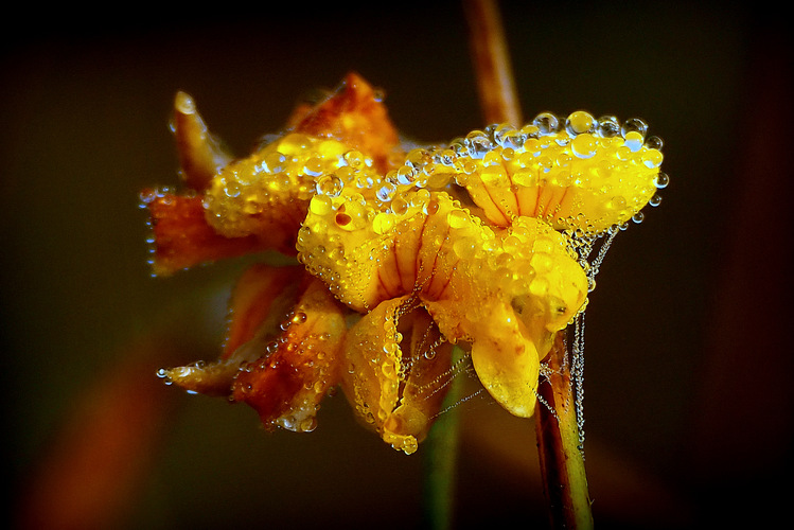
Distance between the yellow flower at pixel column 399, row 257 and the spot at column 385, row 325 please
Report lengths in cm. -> 0.3 centimeters
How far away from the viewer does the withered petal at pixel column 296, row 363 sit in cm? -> 4.6 centimeters
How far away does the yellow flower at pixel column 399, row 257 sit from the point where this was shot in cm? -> 4.6 centimeters
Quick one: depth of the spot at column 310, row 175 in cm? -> 4.9 centimeters
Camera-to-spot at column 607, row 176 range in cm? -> 4.5 centimeters
